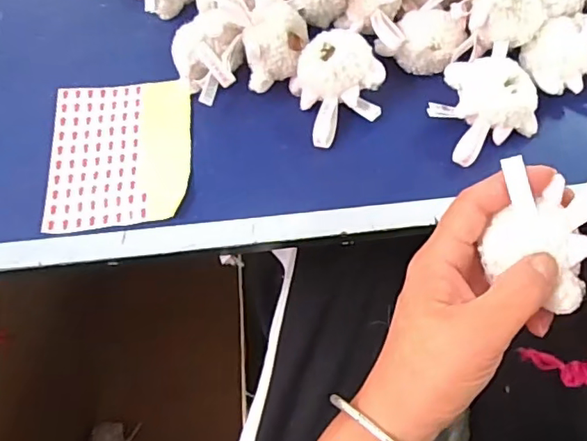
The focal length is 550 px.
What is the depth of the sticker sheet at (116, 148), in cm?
40.8
